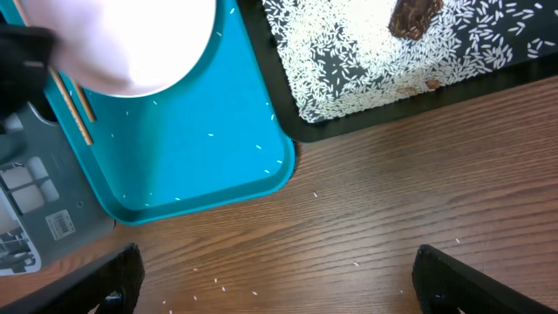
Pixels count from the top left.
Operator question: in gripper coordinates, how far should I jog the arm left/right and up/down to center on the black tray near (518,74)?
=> 7.3 in right, then 1.5 in up
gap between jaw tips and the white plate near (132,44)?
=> approximately 11.4 in
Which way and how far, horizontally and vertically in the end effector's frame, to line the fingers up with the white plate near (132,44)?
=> 5.9 in left, then 2.2 in up
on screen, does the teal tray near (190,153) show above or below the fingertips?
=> above
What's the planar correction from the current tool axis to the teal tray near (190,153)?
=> 4.1 in left, then 2.6 in down
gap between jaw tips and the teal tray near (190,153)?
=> approximately 10.6 in
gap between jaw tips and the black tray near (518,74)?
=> approximately 9.6 in
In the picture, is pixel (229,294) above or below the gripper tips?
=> below
